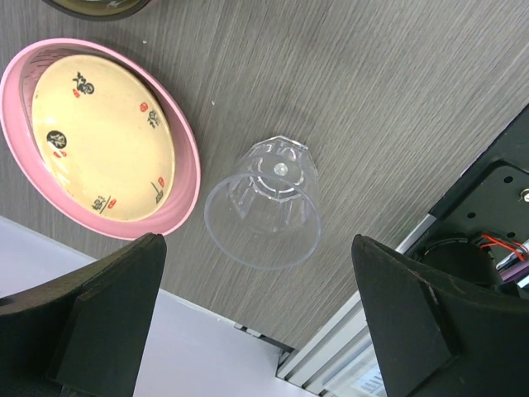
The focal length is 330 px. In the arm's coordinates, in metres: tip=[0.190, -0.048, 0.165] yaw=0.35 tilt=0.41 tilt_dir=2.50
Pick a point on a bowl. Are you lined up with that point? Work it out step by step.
Bowl: pixel (22, 74)
Where the gripper would land: (300, 131)
Error right in the picture ≈ -0.237 m
Error up in the picture ≈ 0.043 m
Picture right, in the arm's axes = (cos(yaw), sin(yaw)) = (cos(0.35), sin(0.35)) = (0.939, 0.343)
Picture up, in the arm's axes = (-sin(yaw), cos(yaw)) = (-0.343, 0.939)
Move = error right × picture right + error up × picture up = -0.237 × (0.939, 0.343) + 0.043 × (-0.343, 0.939) = (-0.237, -0.041) m
New position = tip + move = (0.190, -0.048) + (-0.237, -0.041) = (-0.047, -0.089) m
Distance to move = √((-0.237)² + (-0.041)²) = 0.241 m
Lined up (within 0.02 m)? 0.241 ≥ 0.02, so no
